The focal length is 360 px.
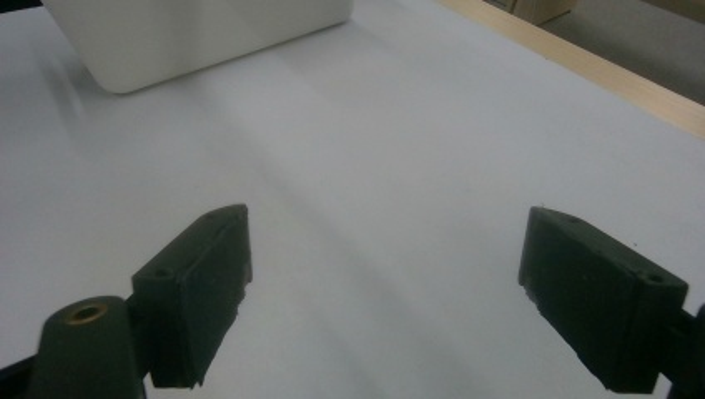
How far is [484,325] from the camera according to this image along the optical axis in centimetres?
19.9

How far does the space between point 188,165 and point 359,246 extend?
141 mm

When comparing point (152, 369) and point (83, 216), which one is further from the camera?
point (83, 216)

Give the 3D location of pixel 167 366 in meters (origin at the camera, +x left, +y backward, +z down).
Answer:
(0.035, -0.067, 0.031)

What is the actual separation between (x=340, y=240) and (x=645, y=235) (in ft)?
0.658

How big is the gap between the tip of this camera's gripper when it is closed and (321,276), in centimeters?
11.2

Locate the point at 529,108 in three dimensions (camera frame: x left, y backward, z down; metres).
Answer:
(-0.155, -0.313, -0.079)

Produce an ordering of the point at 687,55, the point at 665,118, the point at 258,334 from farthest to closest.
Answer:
1. the point at 687,55
2. the point at 665,118
3. the point at 258,334

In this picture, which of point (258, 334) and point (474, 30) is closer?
point (258, 334)

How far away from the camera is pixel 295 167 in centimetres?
26.6

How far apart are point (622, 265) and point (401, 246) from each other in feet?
0.527

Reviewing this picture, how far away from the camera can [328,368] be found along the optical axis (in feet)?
0.602

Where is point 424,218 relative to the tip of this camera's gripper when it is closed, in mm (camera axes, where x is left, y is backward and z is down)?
(-40, -129, 6)

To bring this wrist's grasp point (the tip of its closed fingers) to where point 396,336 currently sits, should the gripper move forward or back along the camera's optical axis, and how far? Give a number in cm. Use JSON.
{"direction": "forward", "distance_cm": 8.2}

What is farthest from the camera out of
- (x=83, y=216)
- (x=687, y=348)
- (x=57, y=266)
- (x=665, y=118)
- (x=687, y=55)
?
(x=687, y=55)

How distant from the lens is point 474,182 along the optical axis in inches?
10.31

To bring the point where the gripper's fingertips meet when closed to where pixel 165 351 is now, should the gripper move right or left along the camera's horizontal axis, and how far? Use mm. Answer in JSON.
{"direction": "left", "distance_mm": 43}

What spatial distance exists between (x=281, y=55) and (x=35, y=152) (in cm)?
21.7

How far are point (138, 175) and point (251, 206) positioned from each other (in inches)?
3.53

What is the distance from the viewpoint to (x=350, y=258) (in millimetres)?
222

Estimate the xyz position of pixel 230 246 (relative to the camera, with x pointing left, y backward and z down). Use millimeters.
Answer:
(28, -83, 11)

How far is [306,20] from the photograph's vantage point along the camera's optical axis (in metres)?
0.366

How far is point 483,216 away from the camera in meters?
0.243

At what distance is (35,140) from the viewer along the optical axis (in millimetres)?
276

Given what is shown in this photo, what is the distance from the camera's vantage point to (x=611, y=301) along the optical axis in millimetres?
71

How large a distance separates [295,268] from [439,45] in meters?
0.283

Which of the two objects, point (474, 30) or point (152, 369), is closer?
point (152, 369)
